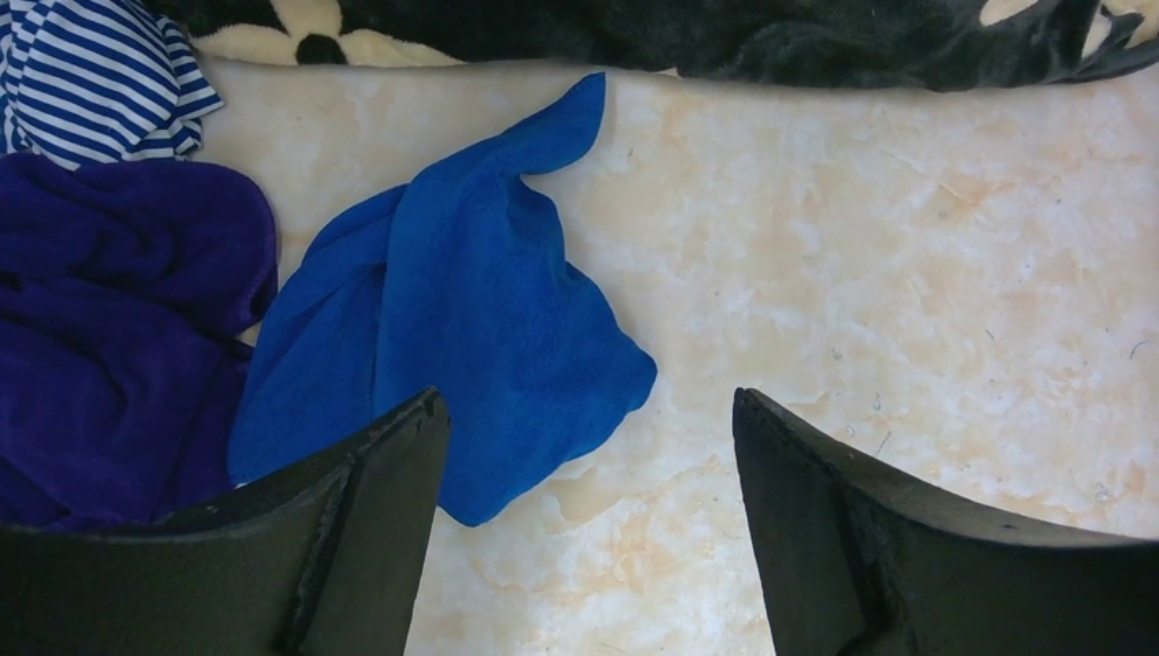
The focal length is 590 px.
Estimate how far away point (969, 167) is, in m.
0.39
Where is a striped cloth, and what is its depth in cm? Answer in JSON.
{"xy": [107, 92], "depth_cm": 29.2}
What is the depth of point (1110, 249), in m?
0.39
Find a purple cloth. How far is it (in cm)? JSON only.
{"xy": [138, 239], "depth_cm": 30.5}
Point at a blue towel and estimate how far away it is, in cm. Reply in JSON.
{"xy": [436, 297], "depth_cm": 28.0}
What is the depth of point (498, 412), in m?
0.28
